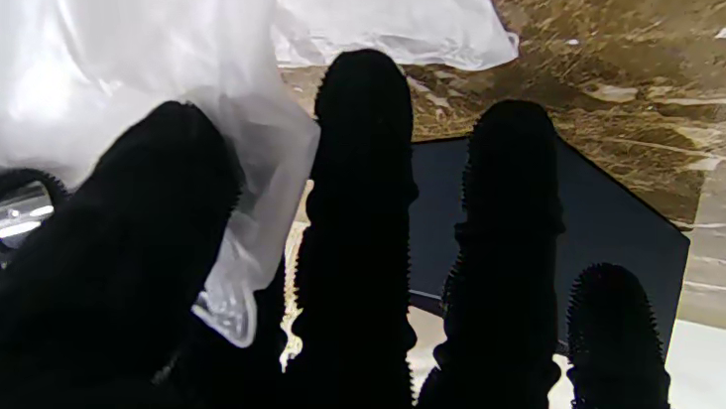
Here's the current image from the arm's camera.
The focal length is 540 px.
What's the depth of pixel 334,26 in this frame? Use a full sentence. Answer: Measured from the camera, pixel 334,26 is 7.6 in away.
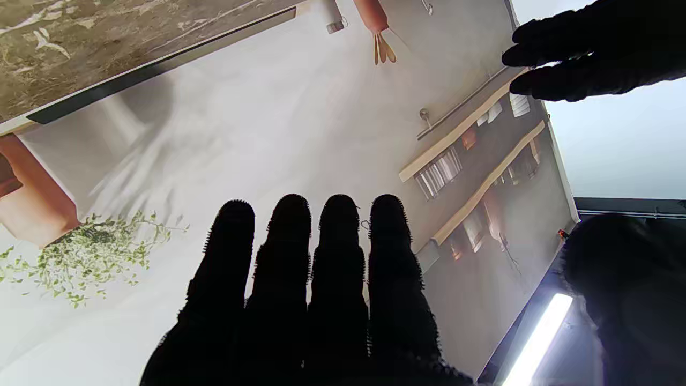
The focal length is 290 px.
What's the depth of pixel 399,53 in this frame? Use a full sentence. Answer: Measured from the camera, pixel 399,53 is 28.6 in away.
